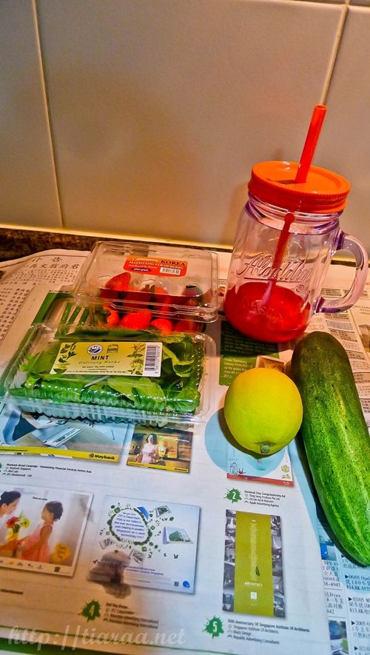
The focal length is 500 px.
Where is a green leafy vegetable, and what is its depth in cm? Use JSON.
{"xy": [118, 386], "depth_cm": 37.9}
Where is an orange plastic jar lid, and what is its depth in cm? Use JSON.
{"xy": [300, 193], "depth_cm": 36.6}
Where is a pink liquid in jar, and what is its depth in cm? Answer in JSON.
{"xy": [266, 311], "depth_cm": 44.5}
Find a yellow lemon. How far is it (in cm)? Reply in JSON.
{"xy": [263, 410], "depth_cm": 34.8}
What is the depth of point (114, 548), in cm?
31.9
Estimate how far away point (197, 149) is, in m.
0.47
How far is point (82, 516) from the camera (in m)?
0.33
